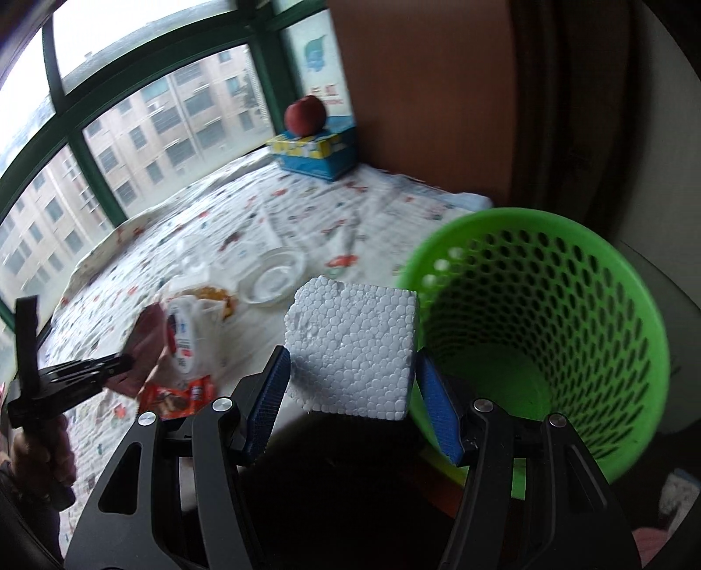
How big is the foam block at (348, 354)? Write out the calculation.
True size: about 5.8 cm
Edges: (342, 413), (356, 284)
Apparent size = sqrt((356 - 342)^2 + (413 - 284)^2) = 130 px
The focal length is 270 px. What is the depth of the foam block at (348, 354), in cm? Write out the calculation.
Distance from the camera = focal length * true size / apparent size = 270 * 5.8 / 130 = 12.0 cm
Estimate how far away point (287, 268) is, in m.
0.34
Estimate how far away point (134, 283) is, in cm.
43.7
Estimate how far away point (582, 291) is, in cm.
23.2
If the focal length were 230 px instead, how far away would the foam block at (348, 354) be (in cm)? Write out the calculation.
Distance from the camera = focal length * true size / apparent size = 230 * 5.8 / 130 = 10.3 cm
